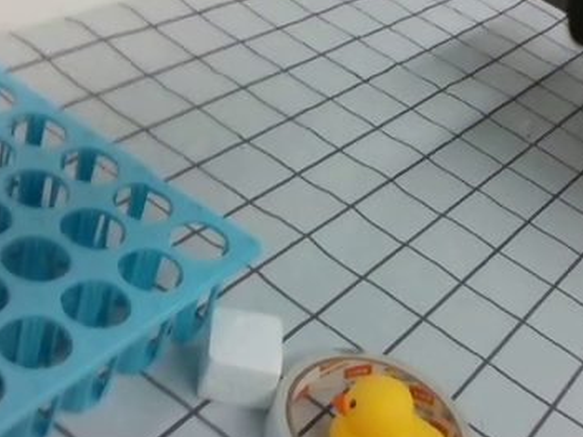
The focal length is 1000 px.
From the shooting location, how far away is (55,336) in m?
0.392

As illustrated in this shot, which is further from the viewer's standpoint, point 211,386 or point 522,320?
point 522,320

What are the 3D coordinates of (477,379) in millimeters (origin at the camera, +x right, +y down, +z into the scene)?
(94, 82, 502)

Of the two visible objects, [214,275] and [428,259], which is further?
[428,259]

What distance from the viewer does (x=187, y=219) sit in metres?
0.463

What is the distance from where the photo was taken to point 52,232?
429 mm

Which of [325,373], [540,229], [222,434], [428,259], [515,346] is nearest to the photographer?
[222,434]

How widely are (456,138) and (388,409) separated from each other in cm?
33.7

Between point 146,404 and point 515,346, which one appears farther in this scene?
point 515,346

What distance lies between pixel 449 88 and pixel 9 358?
479mm

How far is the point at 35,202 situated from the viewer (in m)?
0.467

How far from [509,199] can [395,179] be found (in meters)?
0.081

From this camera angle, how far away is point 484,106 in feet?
2.514

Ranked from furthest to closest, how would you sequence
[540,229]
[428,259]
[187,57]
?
[187,57] → [540,229] → [428,259]

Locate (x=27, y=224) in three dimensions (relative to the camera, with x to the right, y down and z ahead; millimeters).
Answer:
(-110, 3, 429)

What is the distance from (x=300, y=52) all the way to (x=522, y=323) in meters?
0.299

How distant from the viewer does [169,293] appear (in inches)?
16.51

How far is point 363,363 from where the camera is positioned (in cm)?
46.8

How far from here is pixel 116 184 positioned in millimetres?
470

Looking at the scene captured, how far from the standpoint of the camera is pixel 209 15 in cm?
76.3

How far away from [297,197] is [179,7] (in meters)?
0.236

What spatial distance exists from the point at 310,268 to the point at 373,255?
0.045 metres

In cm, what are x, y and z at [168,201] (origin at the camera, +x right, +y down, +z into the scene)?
(-5.7, -0.8, 47.3)
